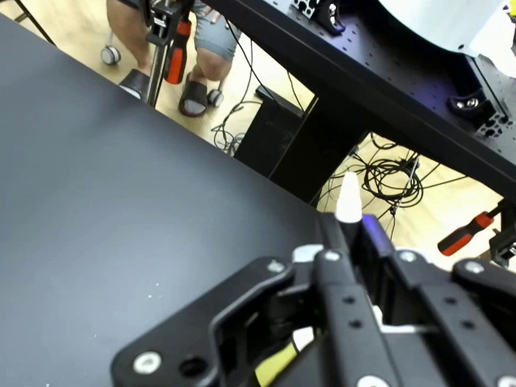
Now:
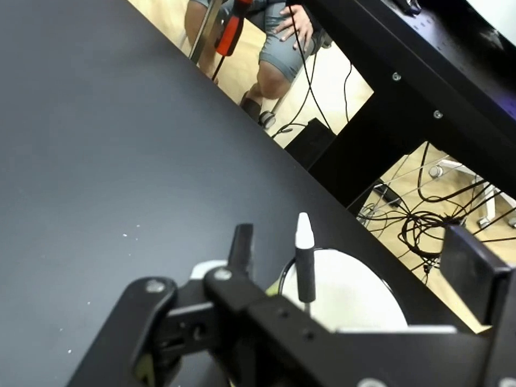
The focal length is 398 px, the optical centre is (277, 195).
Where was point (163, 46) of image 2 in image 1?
[123, 102]
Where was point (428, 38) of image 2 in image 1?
[356, 56]
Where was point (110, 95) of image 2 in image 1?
[96, 170]
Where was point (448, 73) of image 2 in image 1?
[378, 84]
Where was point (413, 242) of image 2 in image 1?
[376, 189]
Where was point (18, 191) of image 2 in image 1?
[57, 288]
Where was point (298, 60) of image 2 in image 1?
[232, 39]
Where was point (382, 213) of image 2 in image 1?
[344, 168]
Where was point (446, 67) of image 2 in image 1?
[376, 80]
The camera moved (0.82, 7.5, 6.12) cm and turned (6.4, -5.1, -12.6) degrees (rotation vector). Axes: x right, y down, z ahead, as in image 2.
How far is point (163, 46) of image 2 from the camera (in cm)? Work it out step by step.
Same point in image 1: (123, 102)
Lens distortion: small
Without the rotation = (123, 102) rotated by (-6.4, 5.1, 12.6) degrees = (183, 124)
Parallax in y = 124 - 46 = 78 px
Pixels from centre = 124 - 195 = -71 px
Depth = (focal length × move down - pixels from centre × move ahead) / parallax = (398 × 7.5 - (-71) × 6.12) / 78 = (2985 - (-434.52)) / 78 = 3419.52 / 78 = 43.8 cm
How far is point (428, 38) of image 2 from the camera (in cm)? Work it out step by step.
Same point in image 1: (356, 56)
Lens distortion: small
Without the rotation = (356, 56) rotated by (-6.4, 5.1, 12.6) degrees = (414, 125)
Parallax in y = 125 - 38 = 87 px
Pixels from centre = 125 - 195 = -70 px
Depth = (focal length × move down - pixels from centre × move ahead) / parallax = (398 × 7.5 - (-70) × 6.12) / 87 = (2985 - (-428.4)) / 87 = 3413.4 / 87 = 39.2 cm
